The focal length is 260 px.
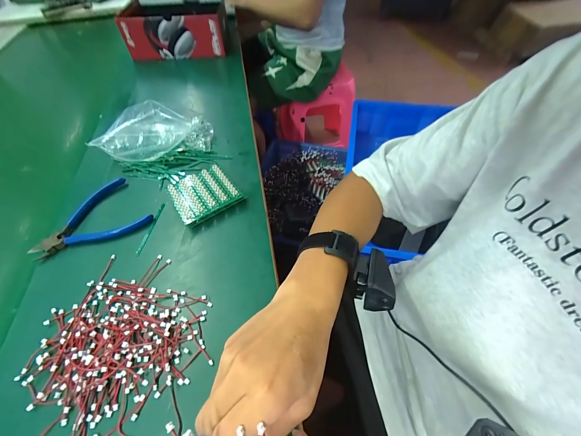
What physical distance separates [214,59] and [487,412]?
902 millimetres

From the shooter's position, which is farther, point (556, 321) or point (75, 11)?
point (75, 11)

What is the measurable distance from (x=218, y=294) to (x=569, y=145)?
346 mm

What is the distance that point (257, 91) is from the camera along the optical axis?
1000 mm

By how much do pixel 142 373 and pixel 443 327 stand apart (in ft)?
1.058

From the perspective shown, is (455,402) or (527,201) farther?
(455,402)

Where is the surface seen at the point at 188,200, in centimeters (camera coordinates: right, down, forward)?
(-14.6, -2.6, 37.1)

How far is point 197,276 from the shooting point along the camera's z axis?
32.0 centimetres

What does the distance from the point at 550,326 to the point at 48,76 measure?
1.703 meters

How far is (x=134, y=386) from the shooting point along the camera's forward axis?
25.0 cm

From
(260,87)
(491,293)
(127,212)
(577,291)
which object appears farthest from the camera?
(260,87)

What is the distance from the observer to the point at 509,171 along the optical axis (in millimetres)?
235

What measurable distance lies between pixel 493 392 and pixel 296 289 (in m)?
0.225

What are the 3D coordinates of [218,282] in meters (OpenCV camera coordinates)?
(-0.088, 0.078, 0.316)

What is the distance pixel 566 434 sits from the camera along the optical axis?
0.208 meters

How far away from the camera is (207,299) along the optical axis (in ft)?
0.991

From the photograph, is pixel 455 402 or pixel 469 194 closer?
pixel 469 194

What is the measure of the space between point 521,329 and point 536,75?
0.215m

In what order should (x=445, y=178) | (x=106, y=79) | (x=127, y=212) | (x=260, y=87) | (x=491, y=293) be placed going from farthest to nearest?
(x=106, y=79)
(x=260, y=87)
(x=127, y=212)
(x=445, y=178)
(x=491, y=293)

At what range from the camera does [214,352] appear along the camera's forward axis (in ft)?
0.881

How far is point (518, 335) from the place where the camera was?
23.2 cm

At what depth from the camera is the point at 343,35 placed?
1.070 metres

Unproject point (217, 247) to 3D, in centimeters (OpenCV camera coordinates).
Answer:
(-9.8, 3.9, 35.0)
